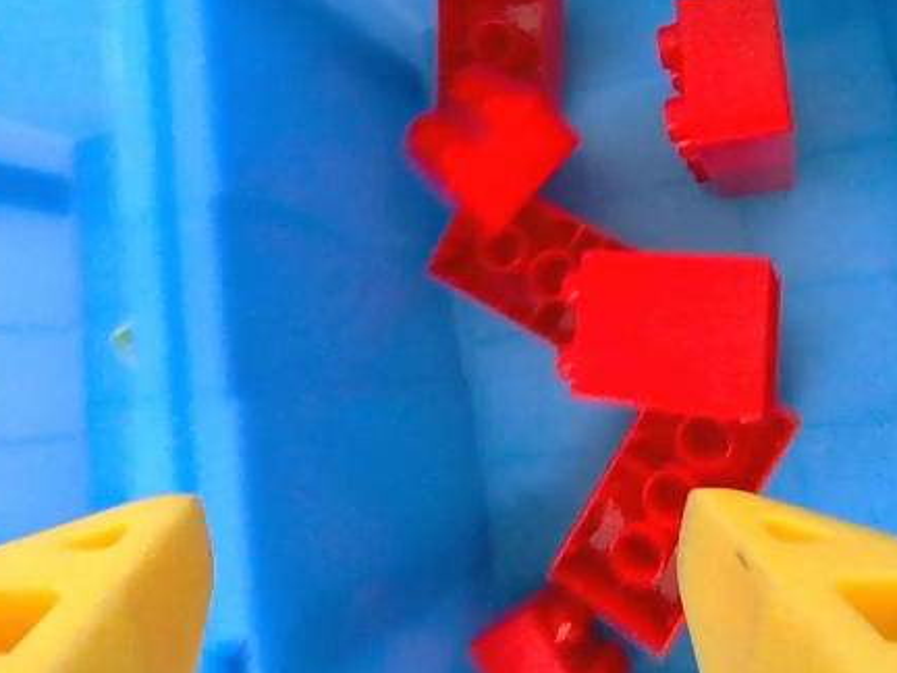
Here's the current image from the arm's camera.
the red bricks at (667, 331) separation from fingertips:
8.6 centimeters
